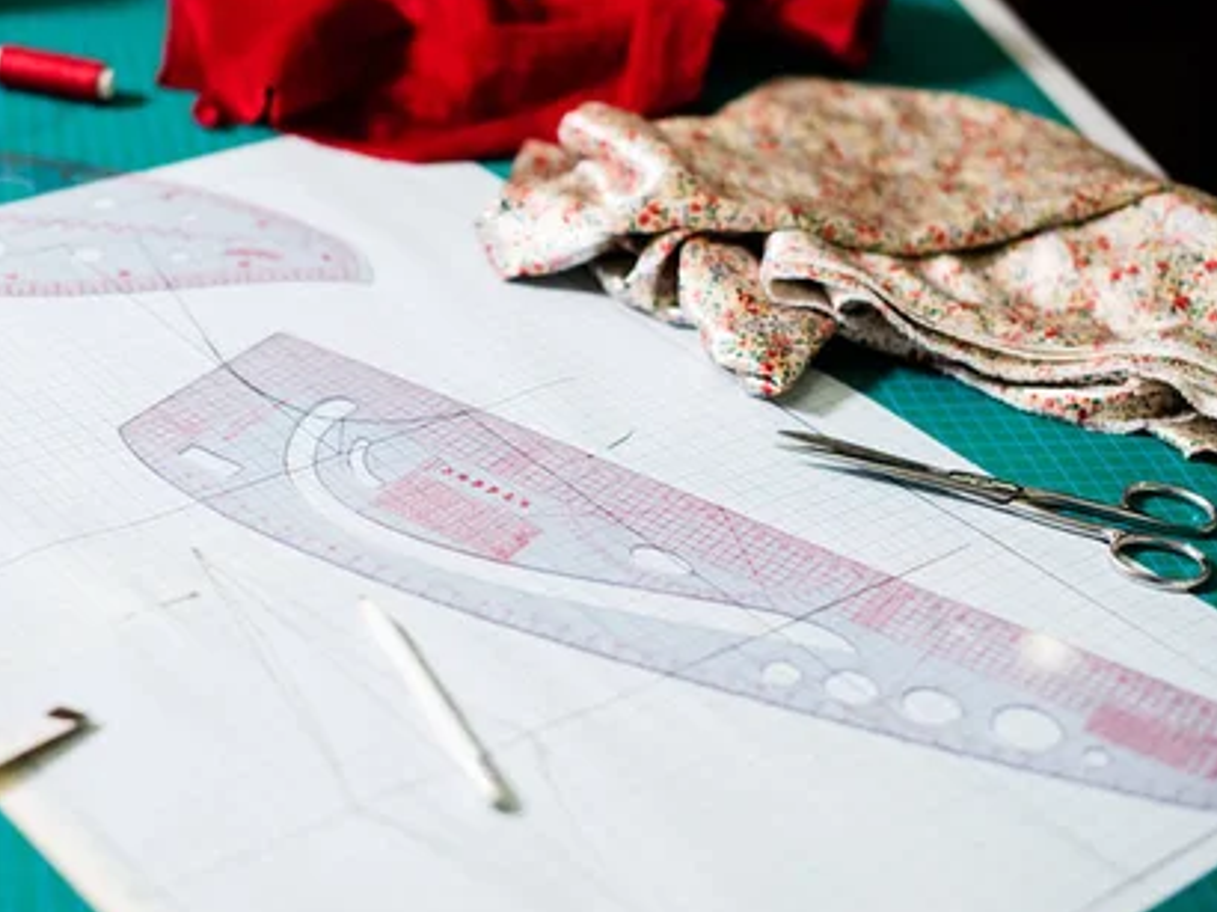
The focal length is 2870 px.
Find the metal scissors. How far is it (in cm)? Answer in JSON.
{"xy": [1058, 509], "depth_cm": 91.9}
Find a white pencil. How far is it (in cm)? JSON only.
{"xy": [437, 708], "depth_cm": 81.1}
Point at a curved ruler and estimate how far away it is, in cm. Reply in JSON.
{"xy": [48, 233], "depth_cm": 100.7}
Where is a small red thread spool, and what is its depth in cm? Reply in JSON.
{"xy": [48, 72], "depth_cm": 109.5}
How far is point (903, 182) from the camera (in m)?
1.057
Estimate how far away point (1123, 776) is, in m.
0.821
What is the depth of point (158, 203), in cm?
103.3
